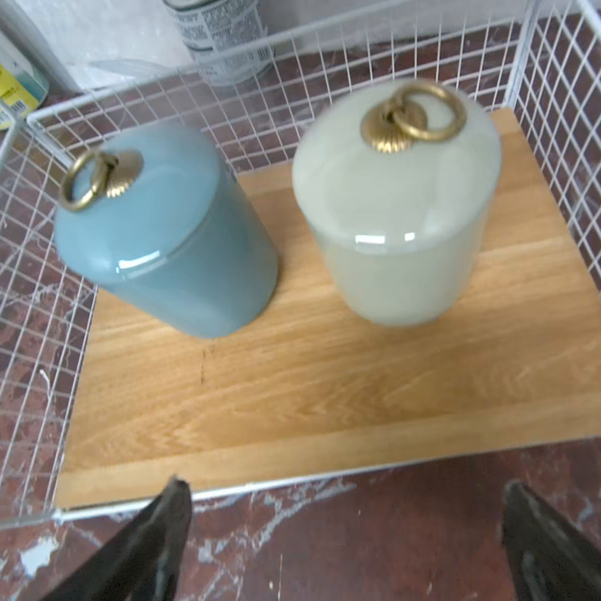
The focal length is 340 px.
[INFO] the off-white canister near (397, 159) lateral side: Right.
[INFO] the blue-grey tea canister near (161, 230) separation from fingertips: 4.2 inches.
[INFO] axial distance tip to the off-white canister near (397, 159): 2.1 inches.
